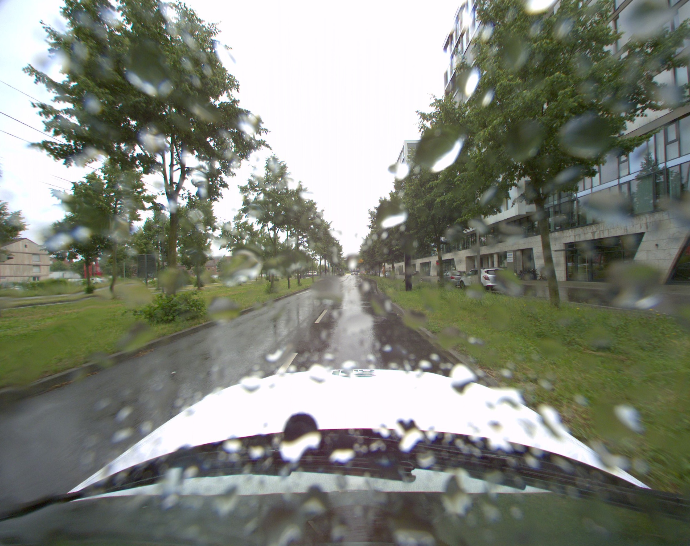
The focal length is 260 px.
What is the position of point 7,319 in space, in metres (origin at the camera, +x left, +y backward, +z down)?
(12.38, -9.34, 1.71)

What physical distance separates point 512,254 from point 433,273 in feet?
102

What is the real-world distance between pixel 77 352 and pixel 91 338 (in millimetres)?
1644

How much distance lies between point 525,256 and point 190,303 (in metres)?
33.3

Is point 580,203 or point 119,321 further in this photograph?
point 580,203

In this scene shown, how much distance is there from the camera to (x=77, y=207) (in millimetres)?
16650

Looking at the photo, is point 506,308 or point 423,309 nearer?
point 506,308

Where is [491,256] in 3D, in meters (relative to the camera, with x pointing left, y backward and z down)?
(-20.29, -37.13, -2.09)

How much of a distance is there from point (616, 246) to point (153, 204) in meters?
33.5

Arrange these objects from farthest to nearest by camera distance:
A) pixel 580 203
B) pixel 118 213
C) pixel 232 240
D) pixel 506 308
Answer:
pixel 232 240 > pixel 580 203 > pixel 118 213 > pixel 506 308

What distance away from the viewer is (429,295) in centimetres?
1332

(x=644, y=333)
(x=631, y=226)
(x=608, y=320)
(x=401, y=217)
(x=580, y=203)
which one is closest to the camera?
(x=644, y=333)

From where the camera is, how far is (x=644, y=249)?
669 inches

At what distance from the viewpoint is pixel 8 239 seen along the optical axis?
65.2 ft

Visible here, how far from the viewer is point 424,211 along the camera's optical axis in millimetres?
16835

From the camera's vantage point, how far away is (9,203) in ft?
65.6

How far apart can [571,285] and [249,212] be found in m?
23.1

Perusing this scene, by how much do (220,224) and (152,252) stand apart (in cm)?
1384

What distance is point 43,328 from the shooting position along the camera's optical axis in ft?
23.4

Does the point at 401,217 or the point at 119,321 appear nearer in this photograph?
the point at 119,321

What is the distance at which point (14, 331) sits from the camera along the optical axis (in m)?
6.93

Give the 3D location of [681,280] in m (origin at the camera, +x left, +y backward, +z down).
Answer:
(-19.65, -15.30, 0.50)

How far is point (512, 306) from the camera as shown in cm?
778
